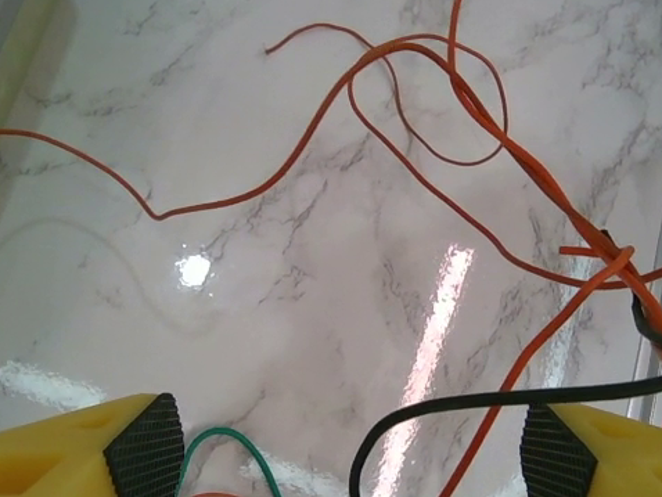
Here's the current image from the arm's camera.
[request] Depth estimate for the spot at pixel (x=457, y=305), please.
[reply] 29.3 cm
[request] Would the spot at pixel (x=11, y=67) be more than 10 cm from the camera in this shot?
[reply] yes
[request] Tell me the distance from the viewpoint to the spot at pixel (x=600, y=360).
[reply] 31.3 cm
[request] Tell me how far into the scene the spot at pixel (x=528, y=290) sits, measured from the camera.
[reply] 30.9 cm
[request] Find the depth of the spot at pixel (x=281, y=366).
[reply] 25.9 cm
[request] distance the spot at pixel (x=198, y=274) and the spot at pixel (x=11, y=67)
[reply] 11.5 cm
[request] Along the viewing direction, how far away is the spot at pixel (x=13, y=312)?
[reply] 23.0 cm
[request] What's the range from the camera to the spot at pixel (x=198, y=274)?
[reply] 25.7 cm
